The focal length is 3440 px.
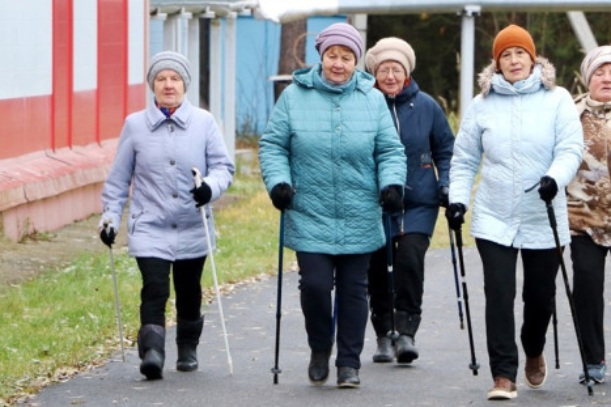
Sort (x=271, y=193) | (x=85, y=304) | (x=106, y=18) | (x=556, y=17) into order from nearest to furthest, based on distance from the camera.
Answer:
(x=271, y=193)
(x=85, y=304)
(x=106, y=18)
(x=556, y=17)

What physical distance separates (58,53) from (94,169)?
1.24 m

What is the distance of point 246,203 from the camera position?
36451 mm

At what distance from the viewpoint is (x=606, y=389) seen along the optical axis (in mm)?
16852

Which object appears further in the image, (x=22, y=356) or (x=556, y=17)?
(x=556, y=17)

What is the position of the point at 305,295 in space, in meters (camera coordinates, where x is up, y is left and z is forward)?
(-0.45, 0.00, 16.92)

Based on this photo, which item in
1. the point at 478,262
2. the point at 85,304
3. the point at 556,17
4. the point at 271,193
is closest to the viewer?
the point at 271,193

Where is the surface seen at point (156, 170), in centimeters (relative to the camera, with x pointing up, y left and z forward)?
(16, 75, 1731)

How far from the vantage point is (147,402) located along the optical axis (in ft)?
52.7

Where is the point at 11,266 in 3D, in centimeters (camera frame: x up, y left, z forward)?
(-47, 220, 2578)

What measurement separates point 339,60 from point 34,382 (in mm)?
2195

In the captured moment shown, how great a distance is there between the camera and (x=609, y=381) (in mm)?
17351

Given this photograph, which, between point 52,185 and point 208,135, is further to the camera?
point 52,185

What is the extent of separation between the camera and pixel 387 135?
55.1 ft

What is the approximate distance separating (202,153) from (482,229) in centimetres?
190

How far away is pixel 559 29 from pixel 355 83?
5659 cm

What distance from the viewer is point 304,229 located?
16689 millimetres

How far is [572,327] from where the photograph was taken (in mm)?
20960

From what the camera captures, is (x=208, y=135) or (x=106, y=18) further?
(x=106, y=18)

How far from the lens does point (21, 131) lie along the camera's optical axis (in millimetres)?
30152

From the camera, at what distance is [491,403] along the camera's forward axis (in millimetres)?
16110

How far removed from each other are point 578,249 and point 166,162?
2.12 m

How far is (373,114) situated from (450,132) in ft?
7.07
